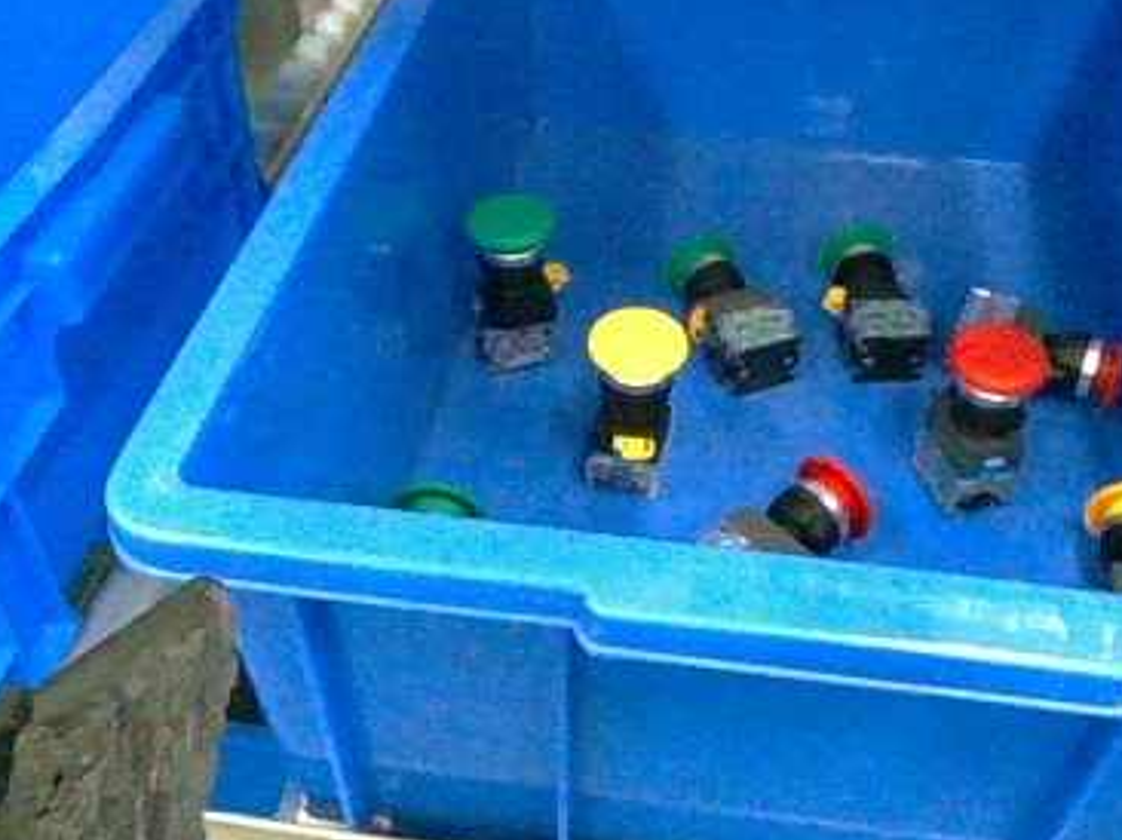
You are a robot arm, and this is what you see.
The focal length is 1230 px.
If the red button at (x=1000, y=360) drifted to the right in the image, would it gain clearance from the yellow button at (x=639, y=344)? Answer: yes
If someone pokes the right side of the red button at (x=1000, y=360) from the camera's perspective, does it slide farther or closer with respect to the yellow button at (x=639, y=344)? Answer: closer
